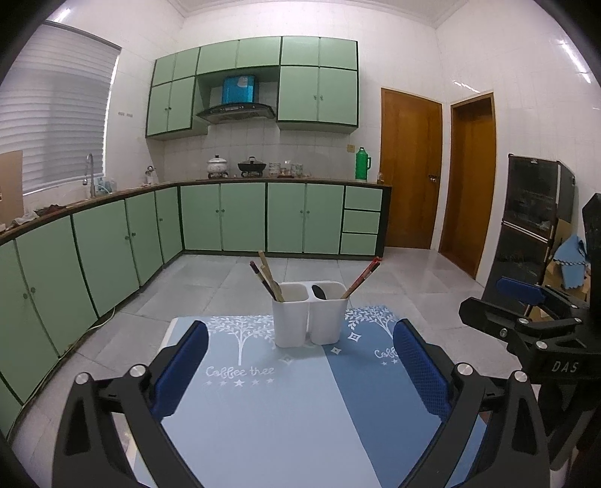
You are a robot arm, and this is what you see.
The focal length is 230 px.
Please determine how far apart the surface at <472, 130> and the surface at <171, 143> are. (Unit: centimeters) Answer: 378.9
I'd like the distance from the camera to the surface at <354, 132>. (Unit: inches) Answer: 93.1
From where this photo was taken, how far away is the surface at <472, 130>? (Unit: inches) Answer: 74.7
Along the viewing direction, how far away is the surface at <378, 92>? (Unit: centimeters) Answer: 215.5
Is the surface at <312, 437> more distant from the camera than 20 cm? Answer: yes
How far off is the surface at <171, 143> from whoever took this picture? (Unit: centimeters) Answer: 238.8
